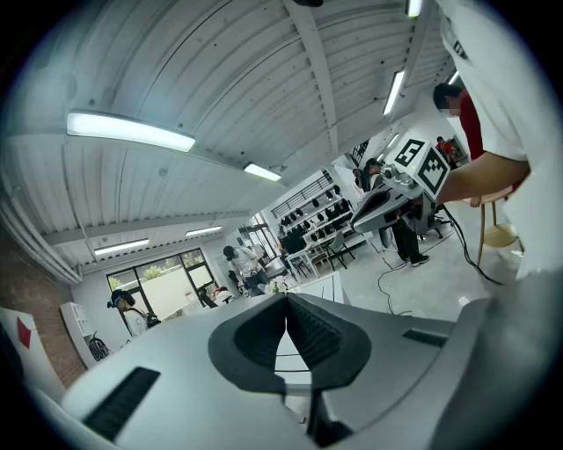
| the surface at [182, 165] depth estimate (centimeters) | 165 |
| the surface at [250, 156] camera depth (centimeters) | 234 |
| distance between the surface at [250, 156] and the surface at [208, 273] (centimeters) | 484 |
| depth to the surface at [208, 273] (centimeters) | 488 |
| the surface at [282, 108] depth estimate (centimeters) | 162 |
